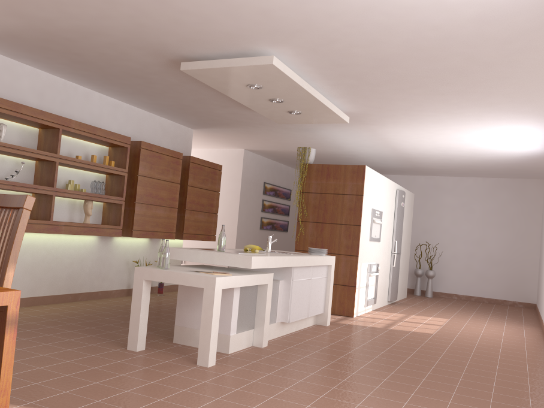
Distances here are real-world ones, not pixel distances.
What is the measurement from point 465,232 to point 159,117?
6749 millimetres

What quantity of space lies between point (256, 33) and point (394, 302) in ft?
20.6

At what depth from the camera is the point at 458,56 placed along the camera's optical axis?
4.20 m

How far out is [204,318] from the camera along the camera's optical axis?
382cm

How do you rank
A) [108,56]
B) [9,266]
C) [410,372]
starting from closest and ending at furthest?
[9,266], [410,372], [108,56]

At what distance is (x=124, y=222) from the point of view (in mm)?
6548

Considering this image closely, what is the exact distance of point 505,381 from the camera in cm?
418

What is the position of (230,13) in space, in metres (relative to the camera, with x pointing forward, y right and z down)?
(3.72, -0.29, -1.33)

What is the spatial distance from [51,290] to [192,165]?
2671mm

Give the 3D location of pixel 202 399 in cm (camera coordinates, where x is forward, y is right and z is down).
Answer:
(305, -40, 113)

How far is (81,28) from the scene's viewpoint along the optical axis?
4244mm

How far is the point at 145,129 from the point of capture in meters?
7.18

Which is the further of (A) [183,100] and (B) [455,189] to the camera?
(B) [455,189]

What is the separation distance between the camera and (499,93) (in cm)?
509

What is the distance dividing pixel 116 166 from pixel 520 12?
15.2 feet

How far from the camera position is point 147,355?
3.96 meters

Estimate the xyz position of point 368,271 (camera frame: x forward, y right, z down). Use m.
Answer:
(7.41, 1.34, 0.94)

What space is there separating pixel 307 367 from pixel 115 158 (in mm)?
3671

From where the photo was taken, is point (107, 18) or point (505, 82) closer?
point (107, 18)

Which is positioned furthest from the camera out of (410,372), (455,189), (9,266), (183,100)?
(455,189)

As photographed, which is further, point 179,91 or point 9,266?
point 179,91

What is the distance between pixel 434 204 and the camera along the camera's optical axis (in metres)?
11.2

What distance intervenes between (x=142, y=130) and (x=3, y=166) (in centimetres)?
226
